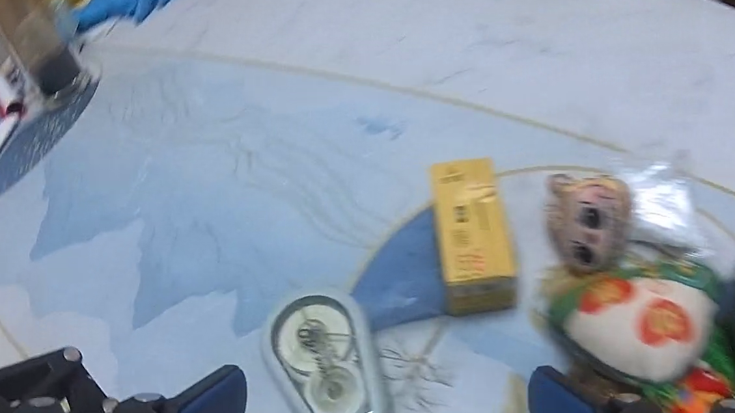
- For grasp planning: is the width of the yellow box at [478, 265] less than 6 cm? Answer yes or no.
- Yes.
- Must the yellow box at [478, 265] go left or right to be in the horizontal centre of the picture?
- Left.
